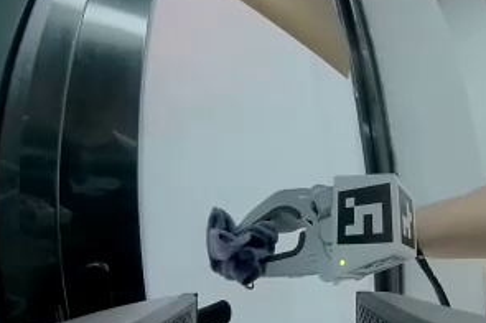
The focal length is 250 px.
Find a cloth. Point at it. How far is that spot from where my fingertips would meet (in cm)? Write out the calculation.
Where the fingertips would meet: at (289, 296), depth ~ 11.0 cm
Cloth: at (234, 252), depth ~ 26.8 cm
Ahead = object depth - fingertip depth = 26.8 - 11.0 = 15.8 cm
Right of the fingertips ~ -5.0 cm
Down from the fingertips ~ 2.6 cm
Total distance = sqrt(ahead**2 + right**2 + down**2) = sqrt(15.8**2 + (-5.0)**2 + 2.6**2) = 16.8 cm
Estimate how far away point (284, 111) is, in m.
0.47
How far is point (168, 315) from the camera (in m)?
0.07
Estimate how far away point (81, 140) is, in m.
0.18
